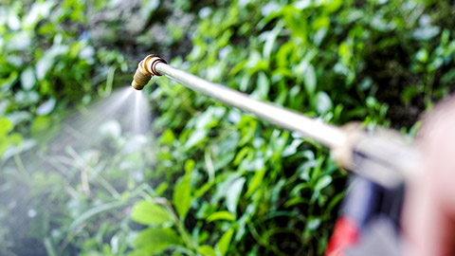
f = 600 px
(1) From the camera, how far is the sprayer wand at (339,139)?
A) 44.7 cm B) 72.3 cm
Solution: B) 72.3 cm
